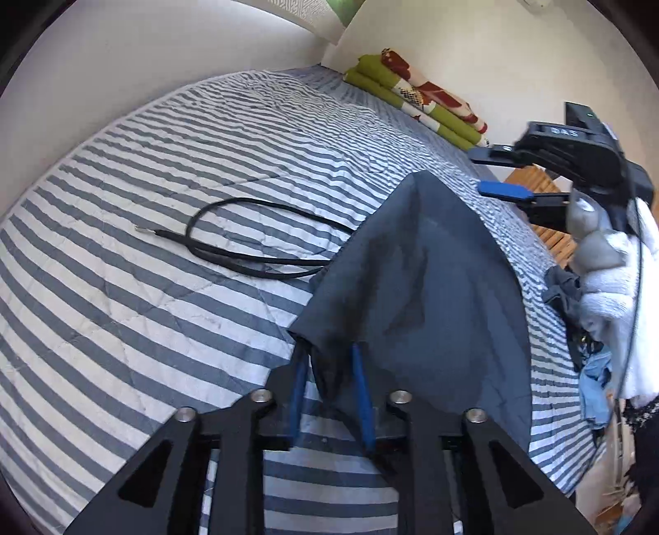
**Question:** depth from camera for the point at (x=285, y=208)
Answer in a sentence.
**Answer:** The camera sees the point at (x=285, y=208) at a depth of 23.3 centimeters.

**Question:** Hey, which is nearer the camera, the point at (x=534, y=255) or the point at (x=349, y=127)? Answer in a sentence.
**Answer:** Comparing how far the point at (x=534, y=255) and the point at (x=349, y=127) are from the camera, the nearer is the point at (x=349, y=127).

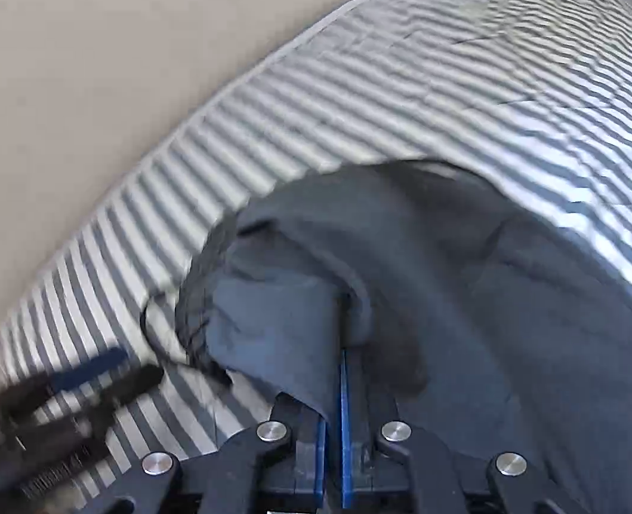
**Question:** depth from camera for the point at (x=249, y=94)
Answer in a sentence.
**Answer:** The camera sees the point at (x=249, y=94) at a depth of 30.0 centimeters.

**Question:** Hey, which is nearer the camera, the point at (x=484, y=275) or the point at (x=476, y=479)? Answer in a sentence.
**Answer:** Comparing how far the point at (x=484, y=275) and the point at (x=476, y=479) are from the camera, the nearer is the point at (x=476, y=479).

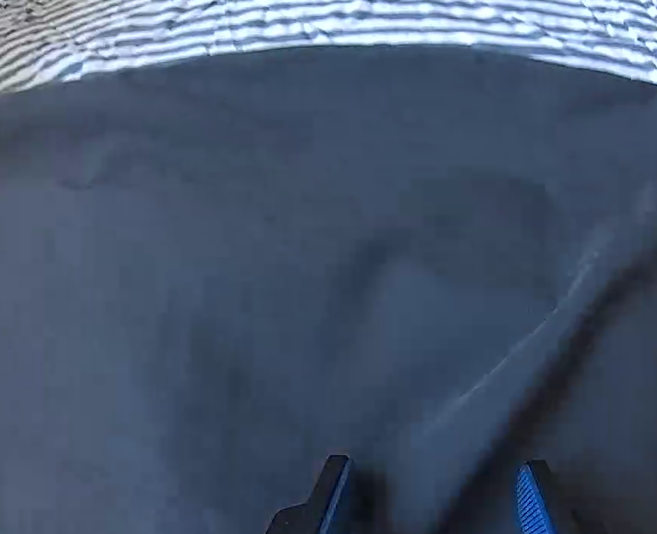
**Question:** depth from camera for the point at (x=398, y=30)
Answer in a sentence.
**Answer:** The camera sees the point at (x=398, y=30) at a depth of 29.3 centimeters.

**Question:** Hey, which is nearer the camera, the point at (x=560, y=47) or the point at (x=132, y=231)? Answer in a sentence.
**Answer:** Comparing how far the point at (x=560, y=47) and the point at (x=132, y=231) are from the camera, the nearer is the point at (x=132, y=231).

